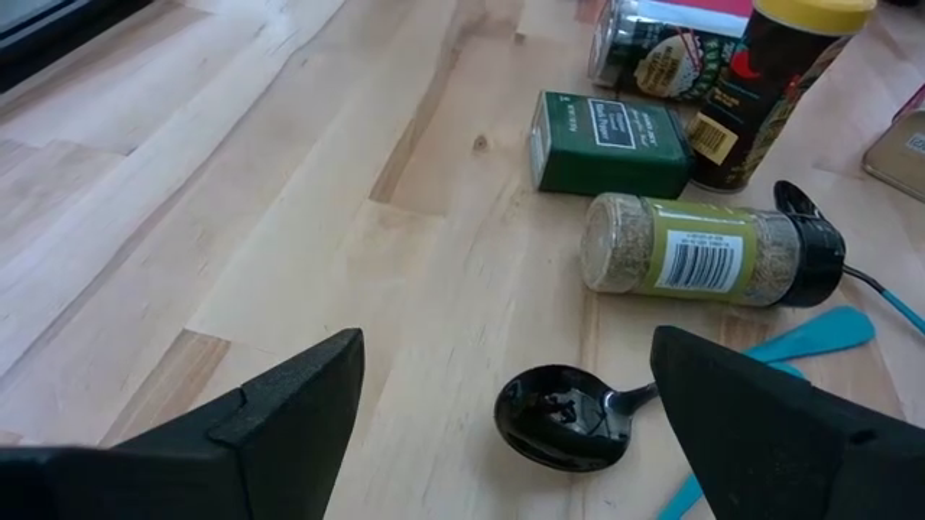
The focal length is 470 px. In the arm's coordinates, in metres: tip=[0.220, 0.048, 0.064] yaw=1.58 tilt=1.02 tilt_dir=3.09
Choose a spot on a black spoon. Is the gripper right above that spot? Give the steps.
Black spoon: at (564, 416)
Going straight down, the gripper lands at: (474, 452)
Gap right in the image ≈ 0.028 m
Gap up in the image ≈ 0.005 m
Image right, in the arm's axes = (cos(yaw), sin(yaw)) = (cos(1.58), sin(1.58)) = (-0.009, 1.000)
Image up, in the arm's axes = (-sin(yaw), cos(yaw)) = (-1.000, -0.009)
Move = gap right * image right + gap up * image up = 0.028 * (-0.009, 1.000) + 0.005 * (-1.000, -0.009) = (-0.005, 0.028) m
Goal = tip + move = (0.220, 0.048) + (-0.005, 0.028) = (0.215, 0.076) m
Length of the move = sqrt((-0.005)^2 + 0.028^2) = 0.028 m
Lined up (within 0.02 m)? 0.028 >= 0.02, so no
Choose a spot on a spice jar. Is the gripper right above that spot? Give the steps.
Spice jar: at (667, 247)
Going straight down, the gripper lands at: (474, 452)
Gap right in the image ≈ 0.077 m
Gap up in the image ≈ 0.072 m
Image right, in the arm's axes = (cos(yaw), sin(yaw)) = (cos(1.58), sin(1.58)) = (-0.009, 1.000)
Image up, in the arm's axes = (-sin(yaw), cos(yaw)) = (-1.000, -0.009)
Move = gap right * image right + gap up * image up = 0.077 * (-0.009, 1.000) + 0.072 * (-1.000, -0.009) = (-0.073, 0.076) m
Goal = tip + move = (0.220, 0.048) + (-0.073, 0.076) = (0.147, 0.124) m
Length of the move = sqrt((-0.073)^2 + 0.076^2) = 0.105 m
Lined up (within 0.02 m)? 0.105 >= 0.02, so no
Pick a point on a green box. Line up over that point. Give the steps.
Green box: at (609, 145)
Going straight down, the gripper lands at: (474, 452)
Gap right in the image ≈ 0.069 m
Gap up in the image ≈ 0.148 m
Image right, in the arm's axes = (cos(yaw), sin(yaw)) = (cos(1.58), sin(1.58)) = (-0.009, 1.000)
Image up, in the arm's axes = (-sin(yaw), cos(yaw)) = (-1.000, -0.009)
Move = gap right * image right + gap up * image up = 0.069 * (-0.009, 1.000) + 0.148 * (-1.000, -0.009) = (-0.149, 0.068) m
Goal = tip + move = (0.220, 0.048) + (-0.149, 0.068) = (0.071, 0.116) m
Length of the move = sqrt((-0.149)^2 + 0.068^2) = 0.164 m
Already lined up (within 0.02 m)? 0.164 >= 0.02, so no
